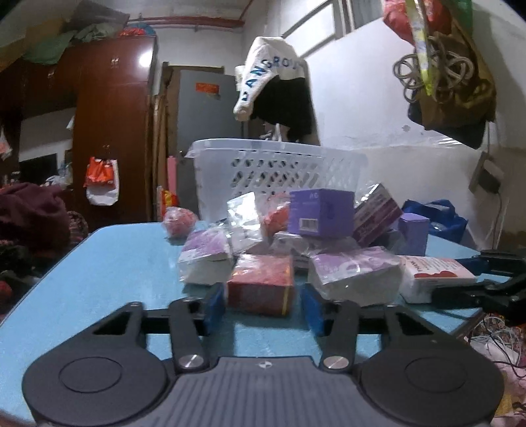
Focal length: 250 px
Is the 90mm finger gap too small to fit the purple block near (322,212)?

No

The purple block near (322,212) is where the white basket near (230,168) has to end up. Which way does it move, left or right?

Right

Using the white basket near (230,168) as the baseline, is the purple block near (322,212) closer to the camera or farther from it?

Closer

